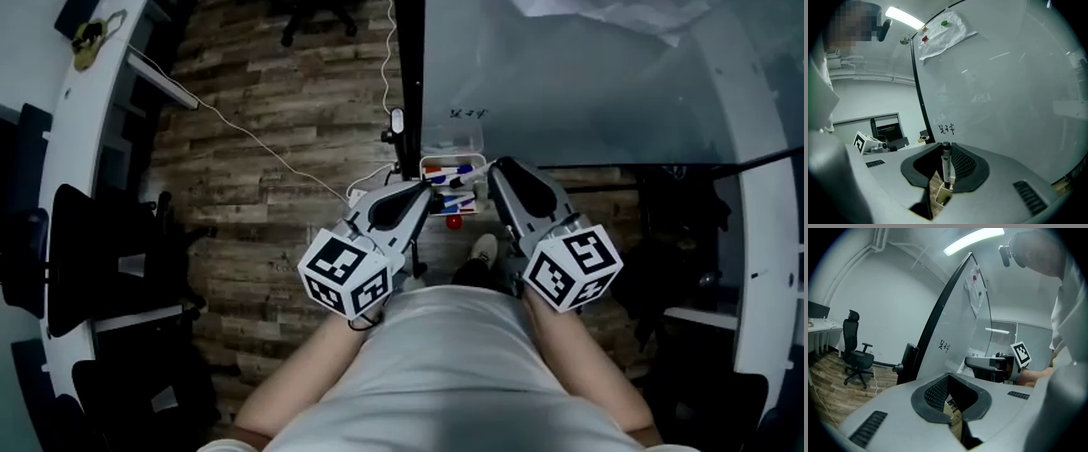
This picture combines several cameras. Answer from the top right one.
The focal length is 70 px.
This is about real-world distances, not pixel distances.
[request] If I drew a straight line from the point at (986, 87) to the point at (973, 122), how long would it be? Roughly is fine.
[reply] Measured point to point, the point at (986, 87) and the point at (973, 122) are 8 centimetres apart.
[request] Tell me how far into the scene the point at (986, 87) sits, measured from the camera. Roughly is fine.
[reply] From the viewpoint of this photo, the point at (986, 87) is 11 centimetres away.
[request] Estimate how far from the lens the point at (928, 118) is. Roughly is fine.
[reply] The distance between the lens and the point at (928, 118) is 21 centimetres.
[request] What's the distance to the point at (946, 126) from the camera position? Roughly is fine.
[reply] From where the picture was taken, the point at (946, 126) is about 17 centimetres away.
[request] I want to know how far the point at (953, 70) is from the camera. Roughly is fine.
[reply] Seen from the camera, the point at (953, 70) lies at a depth of 15 centimetres.
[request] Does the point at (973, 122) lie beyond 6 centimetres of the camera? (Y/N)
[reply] Y
